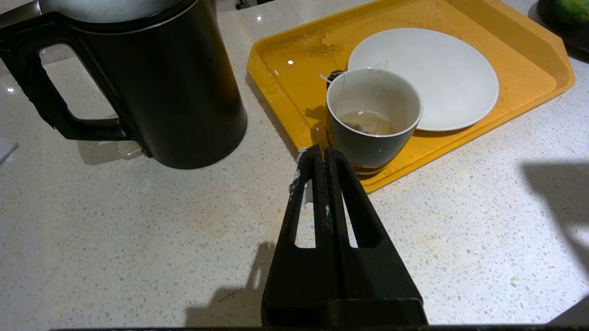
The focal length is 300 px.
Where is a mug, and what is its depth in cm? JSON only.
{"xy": [369, 91], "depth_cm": 32.3}
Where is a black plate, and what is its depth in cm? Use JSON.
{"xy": [573, 35], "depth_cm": 46.3}
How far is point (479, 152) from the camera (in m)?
0.371
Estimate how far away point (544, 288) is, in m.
0.287
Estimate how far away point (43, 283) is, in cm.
29.6
